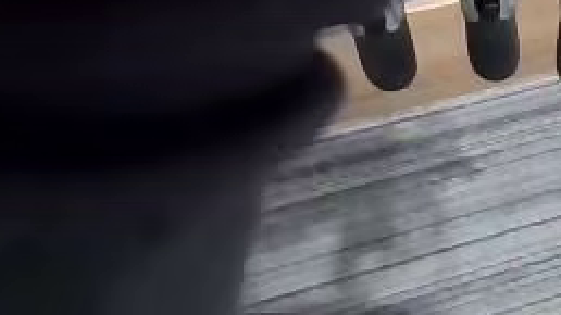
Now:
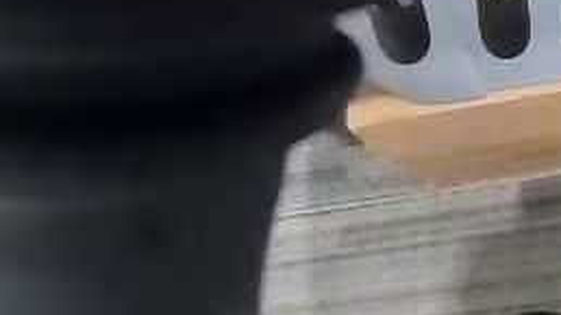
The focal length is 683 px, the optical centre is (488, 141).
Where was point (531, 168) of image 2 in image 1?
hidden
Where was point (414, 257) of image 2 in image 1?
hidden
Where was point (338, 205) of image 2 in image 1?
out of view
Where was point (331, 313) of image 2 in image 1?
out of view
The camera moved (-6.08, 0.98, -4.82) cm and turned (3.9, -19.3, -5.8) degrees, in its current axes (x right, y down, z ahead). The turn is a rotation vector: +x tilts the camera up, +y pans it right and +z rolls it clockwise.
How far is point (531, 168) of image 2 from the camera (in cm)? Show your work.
In image 1: hidden, so can't triangulate
Depth by eye ~ 59.5 cm
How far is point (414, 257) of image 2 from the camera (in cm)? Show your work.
In image 1: hidden, so can't triangulate
Depth by eye ~ 62.1 cm
